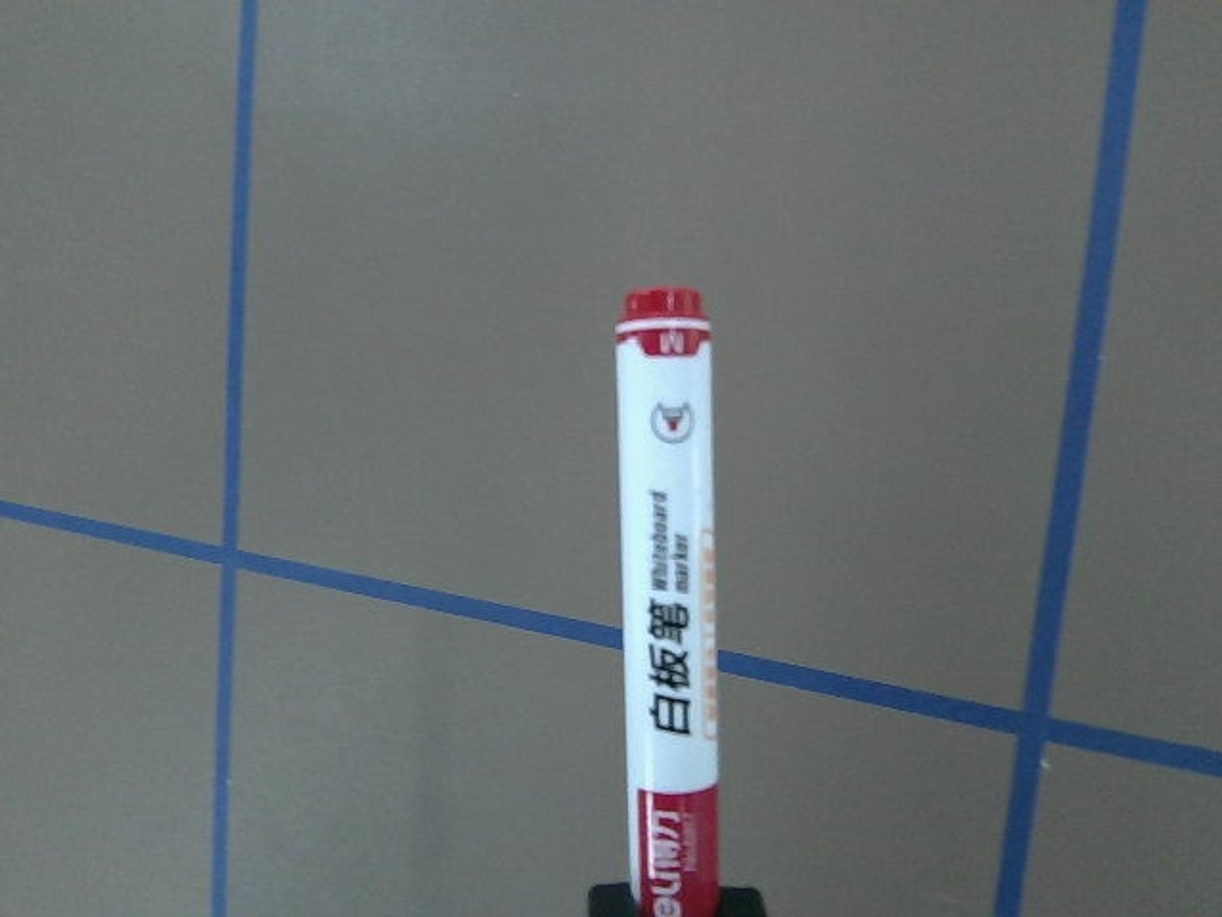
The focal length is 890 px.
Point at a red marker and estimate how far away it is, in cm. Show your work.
Location: (663, 348)
Opposite edges: (623, 603), (715, 602)
Size in pixels = sqrt((715 - 623)^2 + (603 - 602)^2) = 92 px
Physical size: about 1.4 cm
Depth = focal length * physical size / size in pixels = 890 * 1.4 / 92 = 13.5 cm
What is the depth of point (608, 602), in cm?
41.1
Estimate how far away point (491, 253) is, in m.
0.414
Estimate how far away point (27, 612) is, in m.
0.536
